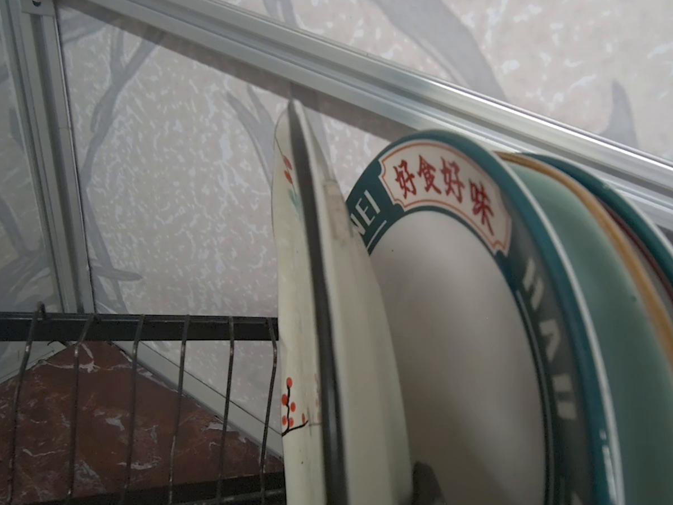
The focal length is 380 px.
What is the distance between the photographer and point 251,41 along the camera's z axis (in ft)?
0.96

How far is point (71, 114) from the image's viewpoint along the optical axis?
46.2 centimetres

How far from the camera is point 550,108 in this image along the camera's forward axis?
0.23 meters

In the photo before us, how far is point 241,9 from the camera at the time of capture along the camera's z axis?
0.29 metres

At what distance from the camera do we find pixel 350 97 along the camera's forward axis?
0.26 m

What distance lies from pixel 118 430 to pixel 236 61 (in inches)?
14.78

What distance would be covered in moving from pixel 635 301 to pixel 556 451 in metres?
0.04

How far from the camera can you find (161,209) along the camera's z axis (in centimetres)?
45.0

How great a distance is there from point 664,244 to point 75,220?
0.59m

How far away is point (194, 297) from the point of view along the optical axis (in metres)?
0.48

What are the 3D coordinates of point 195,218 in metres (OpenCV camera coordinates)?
(-0.147, -0.033, 0.429)

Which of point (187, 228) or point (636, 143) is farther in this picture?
point (187, 228)

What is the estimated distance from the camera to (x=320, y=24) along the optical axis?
0.958 ft

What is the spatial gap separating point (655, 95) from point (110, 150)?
500 mm

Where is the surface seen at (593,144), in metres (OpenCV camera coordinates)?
(0.149, -0.058, 0.204)

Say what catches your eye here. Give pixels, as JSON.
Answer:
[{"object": "plates", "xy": [467, 363]}]

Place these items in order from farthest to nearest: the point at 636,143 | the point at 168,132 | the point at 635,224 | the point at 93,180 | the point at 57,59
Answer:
the point at 93,180 → the point at 57,59 → the point at 168,132 → the point at 636,143 → the point at 635,224
